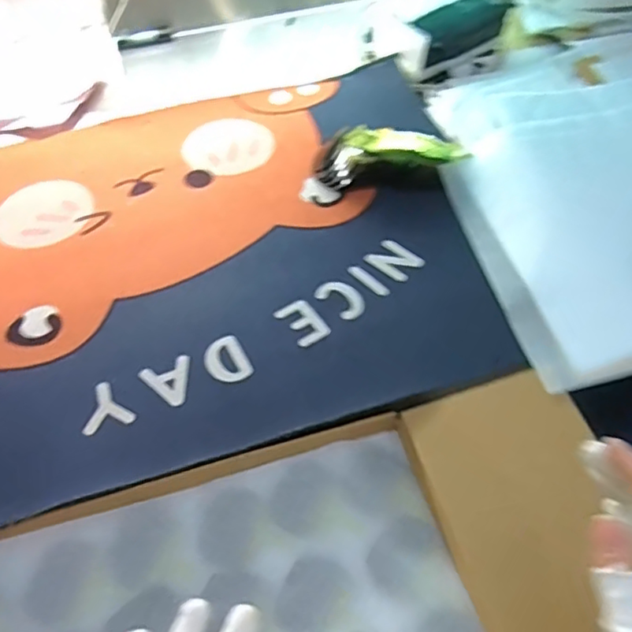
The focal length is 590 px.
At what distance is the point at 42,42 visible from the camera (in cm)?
72.9

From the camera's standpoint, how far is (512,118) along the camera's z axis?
0.63 m

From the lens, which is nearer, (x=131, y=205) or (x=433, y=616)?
(x=433, y=616)

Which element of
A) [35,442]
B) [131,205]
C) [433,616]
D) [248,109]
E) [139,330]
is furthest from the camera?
[248,109]

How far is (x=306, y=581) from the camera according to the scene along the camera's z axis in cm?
43.4

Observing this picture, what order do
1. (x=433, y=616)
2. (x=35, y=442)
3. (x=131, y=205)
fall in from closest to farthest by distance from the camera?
(x=433, y=616)
(x=35, y=442)
(x=131, y=205)

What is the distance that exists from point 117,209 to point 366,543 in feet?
1.30

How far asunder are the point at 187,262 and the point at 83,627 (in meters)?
0.30

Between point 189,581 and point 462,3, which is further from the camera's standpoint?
point 462,3

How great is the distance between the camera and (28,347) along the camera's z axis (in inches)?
20.26

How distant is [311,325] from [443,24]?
1.339 ft

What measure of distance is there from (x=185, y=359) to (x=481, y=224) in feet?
1.00

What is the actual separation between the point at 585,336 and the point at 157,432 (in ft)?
1.18

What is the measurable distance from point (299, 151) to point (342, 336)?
23.3cm

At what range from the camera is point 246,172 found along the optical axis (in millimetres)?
621

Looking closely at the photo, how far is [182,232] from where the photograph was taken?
0.57 meters

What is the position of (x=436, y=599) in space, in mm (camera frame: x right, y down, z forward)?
(86, 202, 418)

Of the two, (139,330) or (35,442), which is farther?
(139,330)

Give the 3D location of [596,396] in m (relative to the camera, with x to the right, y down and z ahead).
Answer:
(0.322, 0.093, 0.674)

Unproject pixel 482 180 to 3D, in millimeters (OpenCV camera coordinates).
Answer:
(166, -134, 583)

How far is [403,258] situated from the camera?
21.87 inches

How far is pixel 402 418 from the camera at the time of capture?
1.564 ft

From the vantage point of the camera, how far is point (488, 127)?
24.74 inches
